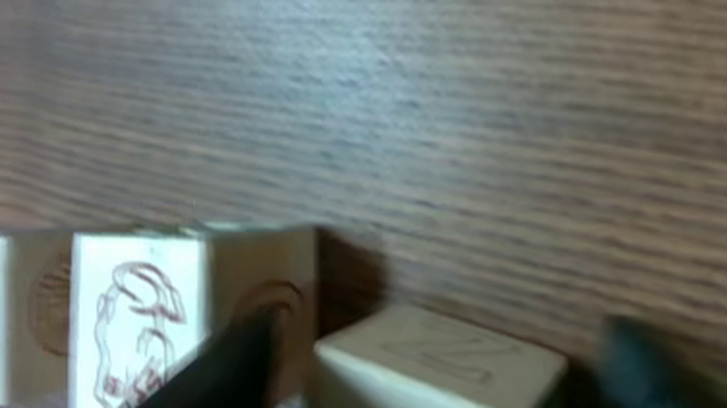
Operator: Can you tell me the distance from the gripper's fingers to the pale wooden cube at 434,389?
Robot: 1.6 cm
